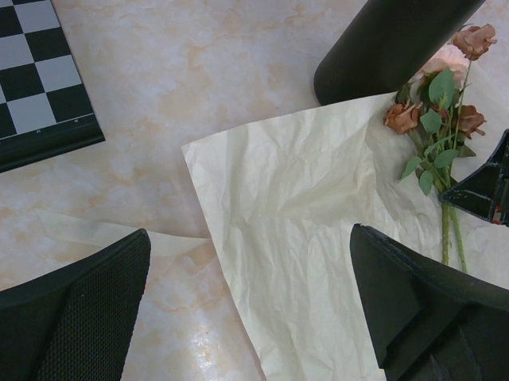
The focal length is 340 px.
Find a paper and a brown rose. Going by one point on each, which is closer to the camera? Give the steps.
Paper: pixel (294, 174), depth: about 34.0 cm
Brown rose: pixel (402, 115), depth: about 43.2 cm
Compare the depths: 34.0 < 43.2
Closer to the camera: paper
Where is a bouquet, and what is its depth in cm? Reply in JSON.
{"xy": [430, 115], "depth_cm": 43.1}
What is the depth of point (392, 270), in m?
0.105
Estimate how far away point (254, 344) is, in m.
0.330
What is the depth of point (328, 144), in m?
0.358
